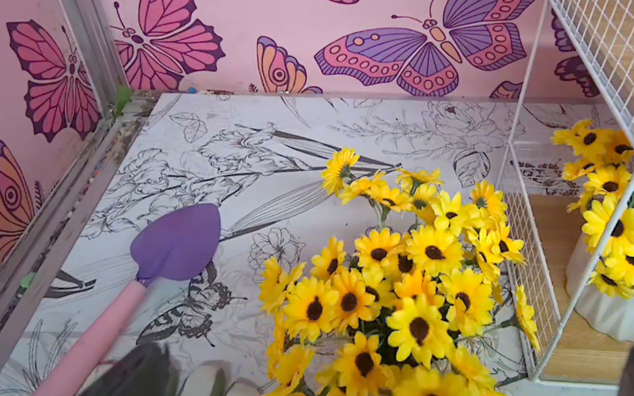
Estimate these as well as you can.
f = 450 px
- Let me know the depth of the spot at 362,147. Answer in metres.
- about 0.591 metres
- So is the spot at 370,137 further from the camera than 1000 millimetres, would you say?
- no
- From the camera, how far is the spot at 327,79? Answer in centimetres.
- about 69.1 centimetres
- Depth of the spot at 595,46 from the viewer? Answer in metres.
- about 0.266 metres
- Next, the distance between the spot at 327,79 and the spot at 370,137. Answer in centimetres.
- about 14.0 centimetres
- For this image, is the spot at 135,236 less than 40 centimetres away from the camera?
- no
